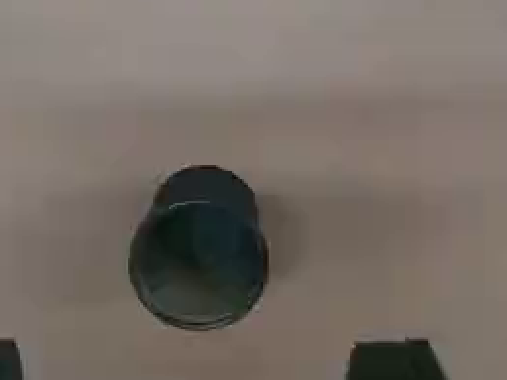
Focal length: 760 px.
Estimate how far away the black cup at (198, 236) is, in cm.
55.0
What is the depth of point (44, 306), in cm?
59.5
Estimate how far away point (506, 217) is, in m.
0.582
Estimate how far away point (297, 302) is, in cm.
59.5
